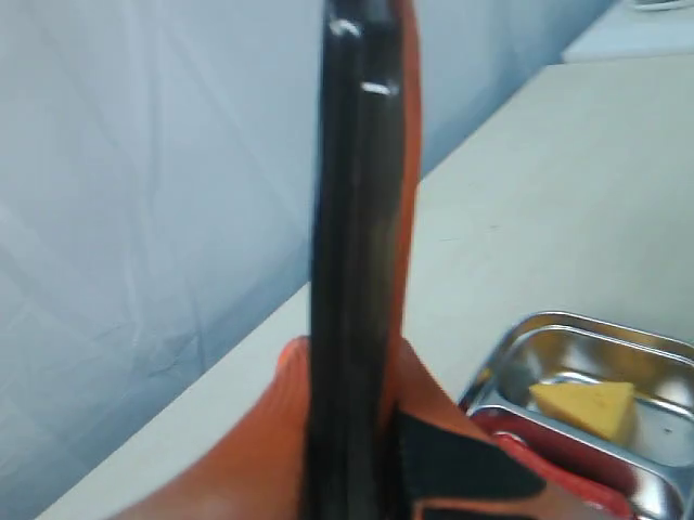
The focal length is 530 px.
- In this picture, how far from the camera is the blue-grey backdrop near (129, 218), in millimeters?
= 624
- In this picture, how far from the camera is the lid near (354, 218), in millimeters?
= 74
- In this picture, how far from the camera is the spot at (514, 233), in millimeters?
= 640
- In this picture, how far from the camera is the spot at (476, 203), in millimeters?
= 726
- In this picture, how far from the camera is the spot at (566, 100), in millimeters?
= 882
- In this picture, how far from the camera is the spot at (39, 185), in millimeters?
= 558
